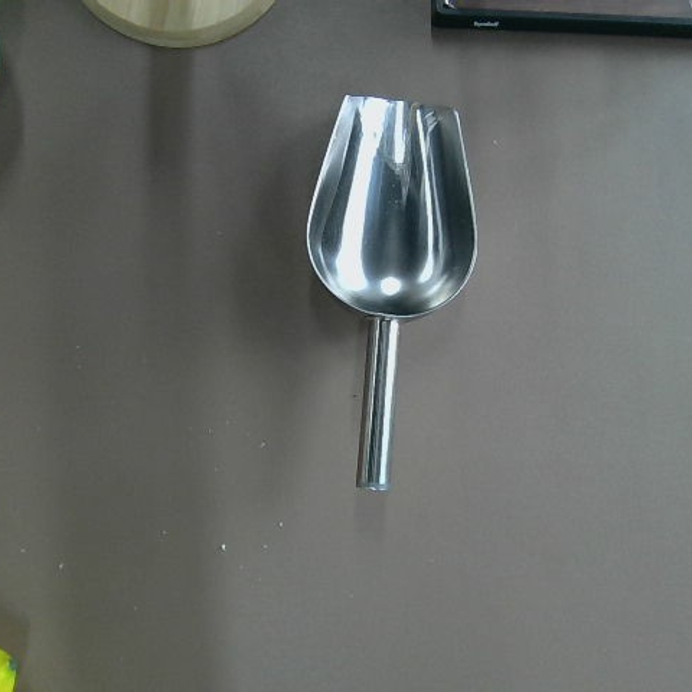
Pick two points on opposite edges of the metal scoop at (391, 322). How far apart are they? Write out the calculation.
Actual size ≈ 20.9 cm
Opposite edges: (391, 100), (391, 446)
Size in the image = 446 - 100 = 346 px
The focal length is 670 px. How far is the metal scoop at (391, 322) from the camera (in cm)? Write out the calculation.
Depth = focal length × actual size / size in the image = 670 × 20.9 / 346 = 40.5 cm
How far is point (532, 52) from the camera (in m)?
0.42
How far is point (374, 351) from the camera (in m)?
0.37
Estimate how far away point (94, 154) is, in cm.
40.9
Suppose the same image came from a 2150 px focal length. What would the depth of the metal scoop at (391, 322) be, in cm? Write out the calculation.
Depth = focal length × actual size / size in the image = 2150 × 20.9 / 346 = 129.9 cm
